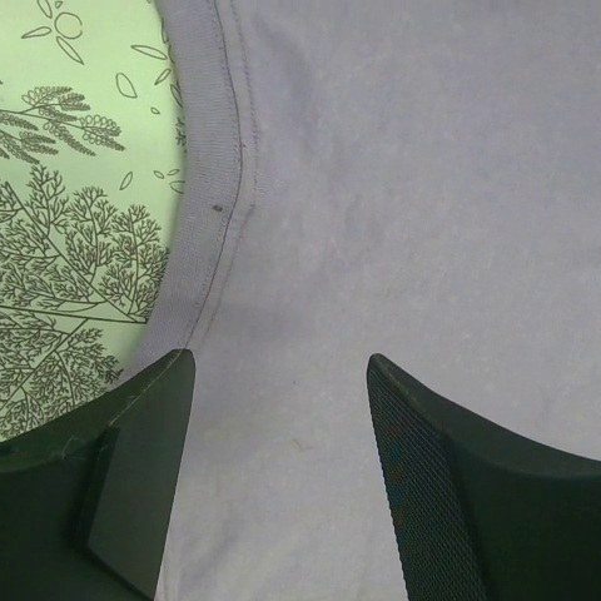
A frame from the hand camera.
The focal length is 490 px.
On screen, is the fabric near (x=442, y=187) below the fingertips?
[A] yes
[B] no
B

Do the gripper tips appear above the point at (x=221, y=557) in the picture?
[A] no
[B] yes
B

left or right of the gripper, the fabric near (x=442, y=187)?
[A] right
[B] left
A

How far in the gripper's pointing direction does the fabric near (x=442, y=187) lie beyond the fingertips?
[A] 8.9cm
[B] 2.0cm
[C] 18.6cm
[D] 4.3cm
A

